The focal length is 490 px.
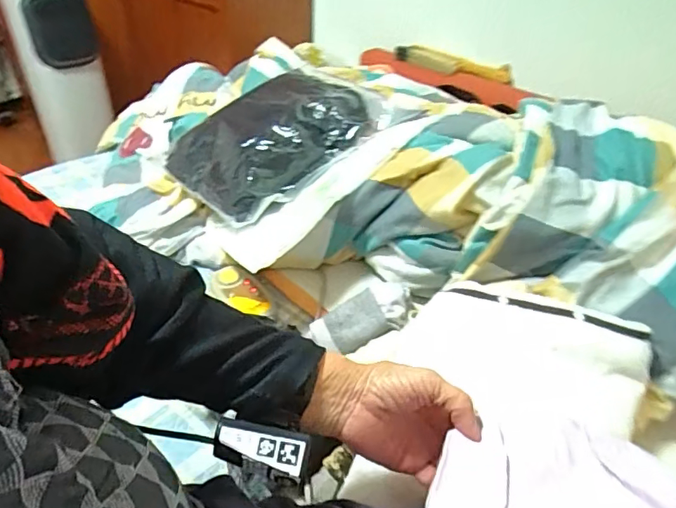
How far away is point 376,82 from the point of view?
3.439ft

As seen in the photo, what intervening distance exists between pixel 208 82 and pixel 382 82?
1.289 ft

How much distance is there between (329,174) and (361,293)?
0.686ft

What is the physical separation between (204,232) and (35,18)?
4.541ft

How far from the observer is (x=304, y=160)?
0.786m

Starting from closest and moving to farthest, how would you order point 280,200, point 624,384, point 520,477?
1. point 520,477
2. point 624,384
3. point 280,200

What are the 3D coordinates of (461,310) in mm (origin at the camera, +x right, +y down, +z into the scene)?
(145, 66, 580)

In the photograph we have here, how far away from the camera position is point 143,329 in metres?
0.334

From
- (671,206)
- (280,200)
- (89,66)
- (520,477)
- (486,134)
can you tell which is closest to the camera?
(520,477)

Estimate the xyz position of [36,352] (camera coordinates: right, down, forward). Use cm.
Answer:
(-13.6, 4.4, 22.3)

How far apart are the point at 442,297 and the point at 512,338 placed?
0.095 m

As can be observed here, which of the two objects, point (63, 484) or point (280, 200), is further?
point (280, 200)

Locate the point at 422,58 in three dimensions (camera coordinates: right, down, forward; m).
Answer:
(0.229, -0.529, 1.337)

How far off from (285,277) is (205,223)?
18.3 centimetres

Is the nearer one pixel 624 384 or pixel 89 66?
pixel 624 384

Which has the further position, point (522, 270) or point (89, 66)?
point (89, 66)

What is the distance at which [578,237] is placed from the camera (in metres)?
0.578

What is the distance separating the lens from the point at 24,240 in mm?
206

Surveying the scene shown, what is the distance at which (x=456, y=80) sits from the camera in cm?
134.5

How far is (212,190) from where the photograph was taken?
77.9 centimetres

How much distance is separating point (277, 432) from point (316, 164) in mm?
510

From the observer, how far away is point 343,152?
0.820m

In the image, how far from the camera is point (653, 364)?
21.15 inches
